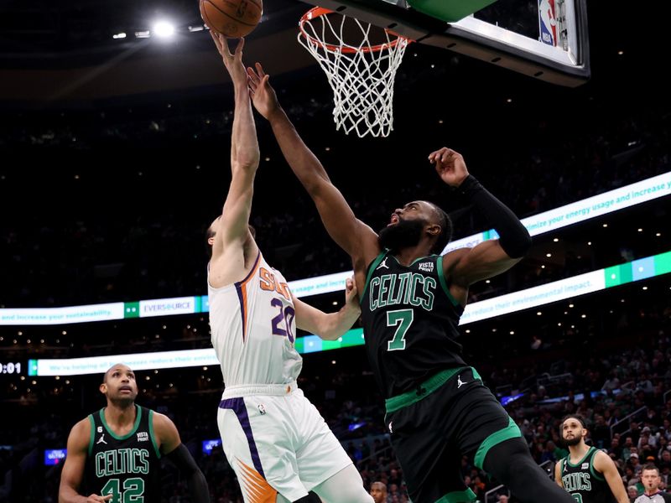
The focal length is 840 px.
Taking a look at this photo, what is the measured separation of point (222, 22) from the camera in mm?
5285

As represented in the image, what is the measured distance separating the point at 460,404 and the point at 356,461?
18.8 m

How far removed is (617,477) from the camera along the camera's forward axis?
26.0ft

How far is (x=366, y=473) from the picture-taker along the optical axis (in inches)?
822

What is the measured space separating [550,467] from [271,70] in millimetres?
15419

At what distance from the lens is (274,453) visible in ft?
14.9

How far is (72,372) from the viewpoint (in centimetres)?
2862

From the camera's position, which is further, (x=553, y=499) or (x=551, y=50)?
(x=551, y=50)

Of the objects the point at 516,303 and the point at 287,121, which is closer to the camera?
the point at 287,121

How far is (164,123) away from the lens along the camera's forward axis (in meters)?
27.5

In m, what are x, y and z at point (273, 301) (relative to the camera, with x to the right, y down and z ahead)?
(-0.36, 0.29, 4.92)

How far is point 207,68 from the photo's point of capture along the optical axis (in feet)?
86.6

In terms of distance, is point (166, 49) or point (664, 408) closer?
point (664, 408)

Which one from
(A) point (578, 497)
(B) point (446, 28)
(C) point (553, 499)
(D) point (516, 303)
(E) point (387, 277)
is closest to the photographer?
(C) point (553, 499)

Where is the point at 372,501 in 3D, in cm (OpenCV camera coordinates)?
(21, 142, 478)

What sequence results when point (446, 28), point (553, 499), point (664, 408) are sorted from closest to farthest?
point (553, 499)
point (446, 28)
point (664, 408)

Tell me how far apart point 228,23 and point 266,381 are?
2247mm

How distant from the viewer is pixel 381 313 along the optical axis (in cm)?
417

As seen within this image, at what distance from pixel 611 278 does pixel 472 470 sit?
21.0ft

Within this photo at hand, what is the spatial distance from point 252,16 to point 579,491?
5600 mm

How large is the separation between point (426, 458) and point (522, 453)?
1.54 feet

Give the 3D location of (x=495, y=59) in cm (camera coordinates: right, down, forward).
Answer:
(100, -120, 528)

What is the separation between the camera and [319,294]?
2664 cm
